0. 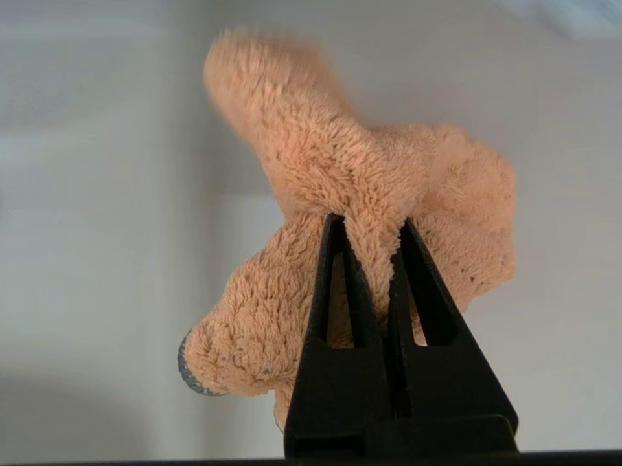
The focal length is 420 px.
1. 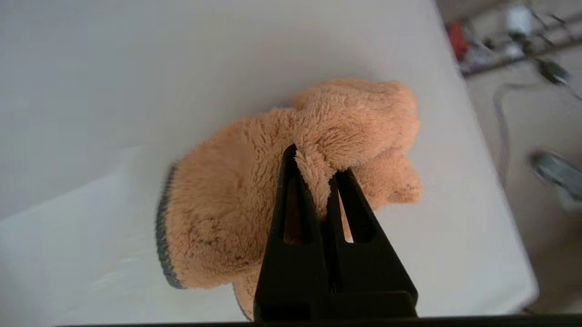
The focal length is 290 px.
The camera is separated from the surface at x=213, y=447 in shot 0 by 326 mm.
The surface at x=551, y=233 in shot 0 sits 290 mm from the camera.
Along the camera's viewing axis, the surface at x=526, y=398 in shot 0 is 295 mm out.
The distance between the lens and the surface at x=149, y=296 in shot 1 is 198 mm.
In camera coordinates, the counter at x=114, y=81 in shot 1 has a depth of 184 mm.
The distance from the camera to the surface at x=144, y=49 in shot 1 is 186 mm.
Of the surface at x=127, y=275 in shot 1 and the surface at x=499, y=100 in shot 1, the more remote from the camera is the surface at x=499, y=100 in shot 1.
